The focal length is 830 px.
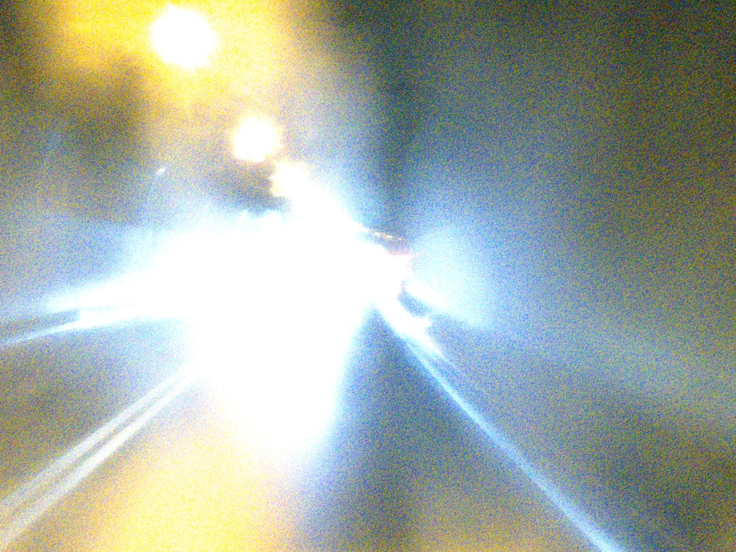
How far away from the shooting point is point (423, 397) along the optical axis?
31.8 ft

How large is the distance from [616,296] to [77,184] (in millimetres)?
16584

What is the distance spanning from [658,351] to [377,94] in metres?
11.1

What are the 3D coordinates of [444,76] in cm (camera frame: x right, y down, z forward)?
(151, -376, 1634)

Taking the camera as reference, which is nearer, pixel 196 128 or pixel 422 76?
pixel 422 76

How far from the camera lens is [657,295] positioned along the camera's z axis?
27.9ft

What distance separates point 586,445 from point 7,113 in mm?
14034

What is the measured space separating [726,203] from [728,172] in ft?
0.80

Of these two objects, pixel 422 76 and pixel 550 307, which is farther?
pixel 422 76

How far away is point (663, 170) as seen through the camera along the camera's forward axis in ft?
27.2

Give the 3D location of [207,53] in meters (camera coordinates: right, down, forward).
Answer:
(-2.87, -3.80, 14.65)

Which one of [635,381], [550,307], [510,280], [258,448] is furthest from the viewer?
[510,280]

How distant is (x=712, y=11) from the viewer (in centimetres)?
706

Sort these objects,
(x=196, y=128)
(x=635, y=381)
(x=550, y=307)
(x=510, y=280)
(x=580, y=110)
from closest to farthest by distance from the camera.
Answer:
(x=635, y=381) < (x=580, y=110) < (x=550, y=307) < (x=510, y=280) < (x=196, y=128)

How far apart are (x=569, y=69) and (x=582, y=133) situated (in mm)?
821

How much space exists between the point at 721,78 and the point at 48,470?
6105mm

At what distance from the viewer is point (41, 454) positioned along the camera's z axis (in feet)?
20.5

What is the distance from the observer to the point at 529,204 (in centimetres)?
1378

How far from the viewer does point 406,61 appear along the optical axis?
49.7 ft

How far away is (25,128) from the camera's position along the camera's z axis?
17.9 meters

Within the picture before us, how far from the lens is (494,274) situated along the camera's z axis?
17.2m

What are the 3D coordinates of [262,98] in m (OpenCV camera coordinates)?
(-2.38, -3.80, 18.46)

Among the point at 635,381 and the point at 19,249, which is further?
the point at 19,249
